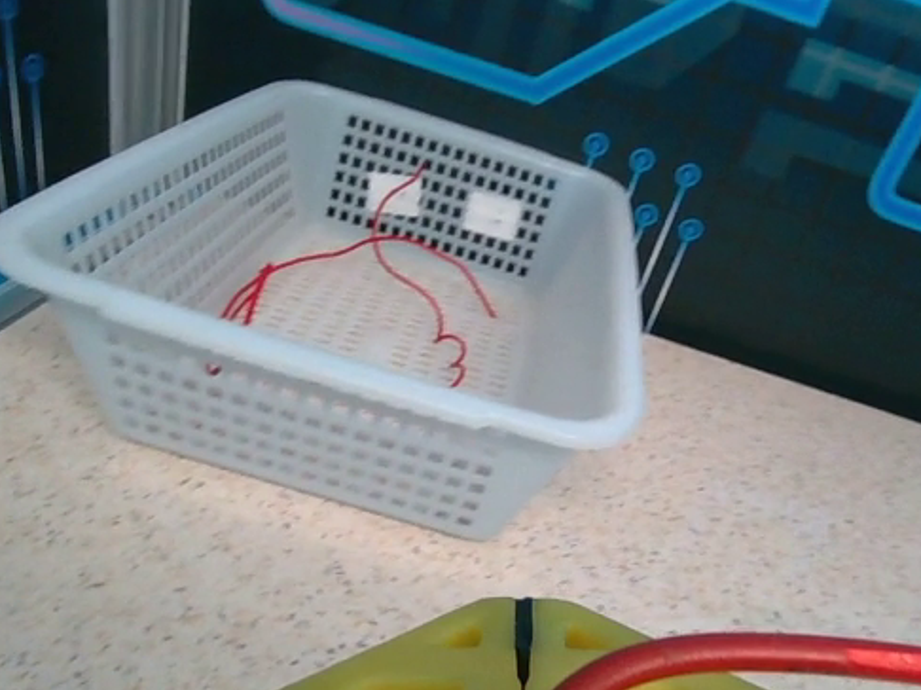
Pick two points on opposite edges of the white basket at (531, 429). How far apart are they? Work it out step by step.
Actual size ≈ 26.3 cm
Edges: (22, 201), (644, 385)
Size in the image = sqrt((644 - 22)^2 + (385 - 201)^2) = 649 px
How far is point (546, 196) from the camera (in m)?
0.559
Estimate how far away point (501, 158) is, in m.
0.554
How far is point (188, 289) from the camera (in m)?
0.411
